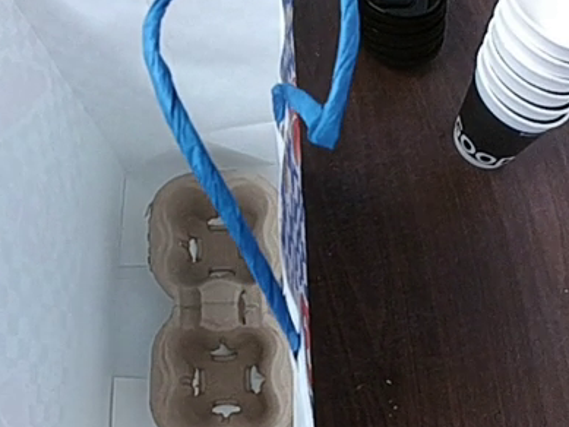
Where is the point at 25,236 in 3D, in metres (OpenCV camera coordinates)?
(-0.138, 0.010, 0.240)

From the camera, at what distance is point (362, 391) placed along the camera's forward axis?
380mm

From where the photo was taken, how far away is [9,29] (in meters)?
0.221

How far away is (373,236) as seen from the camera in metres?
0.425

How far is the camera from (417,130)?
1.515ft

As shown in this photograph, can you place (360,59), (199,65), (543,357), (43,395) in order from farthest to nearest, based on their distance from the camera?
(360,59) > (543,357) > (199,65) > (43,395)

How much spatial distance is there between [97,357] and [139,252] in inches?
4.23

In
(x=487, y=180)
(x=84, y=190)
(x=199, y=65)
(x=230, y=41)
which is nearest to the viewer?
(x=230, y=41)

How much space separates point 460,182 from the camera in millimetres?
444

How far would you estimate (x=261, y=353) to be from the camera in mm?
390

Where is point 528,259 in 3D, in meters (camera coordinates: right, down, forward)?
(0.225, 0.038, 0.419)

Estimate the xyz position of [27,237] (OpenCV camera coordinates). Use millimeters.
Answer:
(-138, 11, 242)

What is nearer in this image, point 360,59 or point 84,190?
point 84,190

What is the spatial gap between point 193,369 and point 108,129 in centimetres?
20.1

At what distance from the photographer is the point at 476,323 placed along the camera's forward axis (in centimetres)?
39.9

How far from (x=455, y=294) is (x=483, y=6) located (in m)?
0.344

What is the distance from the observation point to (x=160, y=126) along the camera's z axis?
375mm

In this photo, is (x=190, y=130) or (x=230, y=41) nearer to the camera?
(x=190, y=130)

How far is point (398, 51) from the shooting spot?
1.491 ft

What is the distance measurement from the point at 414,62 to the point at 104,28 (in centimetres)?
31.7

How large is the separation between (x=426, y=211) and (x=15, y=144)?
0.336 meters

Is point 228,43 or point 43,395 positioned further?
point 228,43

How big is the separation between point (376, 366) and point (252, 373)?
0.334ft
